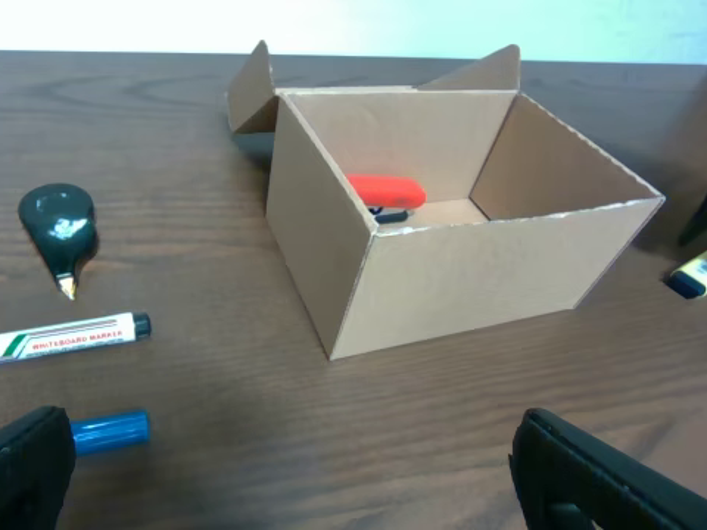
1. Which way must the box @ (467,245) move to be centred horizontally in the photo, right or left?
left
2. Measured against the yellow highlighter @ (695,278), does the box @ (467,245) sit left or right in the frame?
left
3. Would the fingertips end up short of the yellow highlighter @ (695,278) if the gripper moved forward exactly 590mm? (Y/N)
N
4. Toward the yellow highlighter @ (695,278): does the box @ (467,245) go closer to the camera or farther from the camera?
farther
